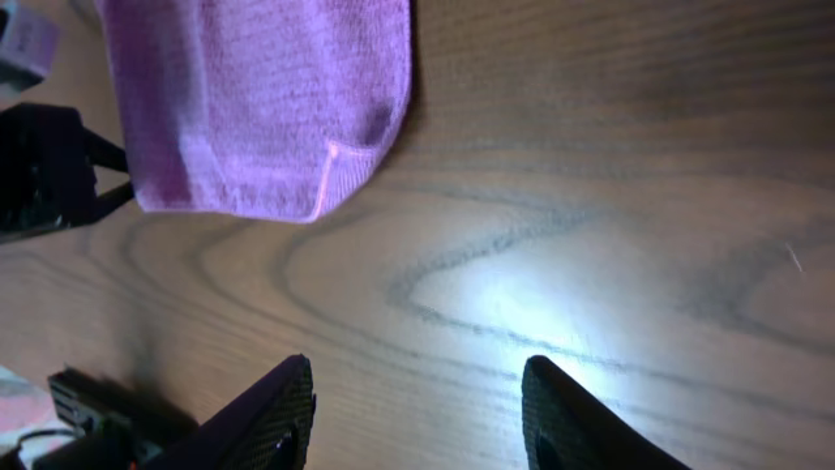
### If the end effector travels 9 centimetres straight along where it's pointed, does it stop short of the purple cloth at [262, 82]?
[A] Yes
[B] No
[A]

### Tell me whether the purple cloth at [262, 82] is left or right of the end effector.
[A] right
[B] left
[B]

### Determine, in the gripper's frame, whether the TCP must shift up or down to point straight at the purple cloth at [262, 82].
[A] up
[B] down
[A]

